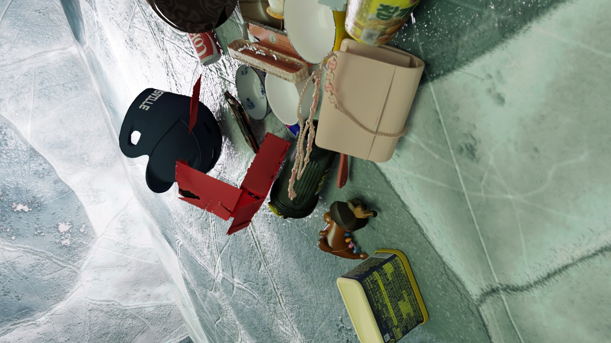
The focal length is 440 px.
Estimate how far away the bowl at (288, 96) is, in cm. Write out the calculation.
Endpoints: (266, 74), (306, 117)
Physical size ≈ 10.3 cm
Size in the image = √((306 - 266)² + (117 - 74)²) = 59 px
Distance from the camera = focal length × physical size / size in the image = 440 × 10.3 / 59 = 76.8 cm
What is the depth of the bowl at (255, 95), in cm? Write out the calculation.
Endpoints: (246, 65), (257, 120)
Physical size ≈ 11.0 cm
Size in the image = √((257 - 246)² + (120 - 65)²) = 56 px
Distance from the camera = focal length × physical size / size in the image = 440 × 11.0 / 56 = 86.4 cm
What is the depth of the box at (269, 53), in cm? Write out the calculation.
Endpoints: (231, 42), (309, 75)
Physical size ≈ 14.1 cm
Size in the image = √((309 - 231)² + (75 - 42)²) = 85 px
Distance from the camera = focal length × physical size / size in the image = 440 × 14.1 / 85 = 73.0 cm
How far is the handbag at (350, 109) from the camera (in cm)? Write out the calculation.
Endpoints: (335, 51), (293, 199)
Physical size ≈ 19.9 cm
Size in the image = √((335 - 293)² + (199 - 51)²) = 154 px
Distance from the camera = focal length × physical size / size in the image = 440 × 19.9 / 154 = 56.9 cm
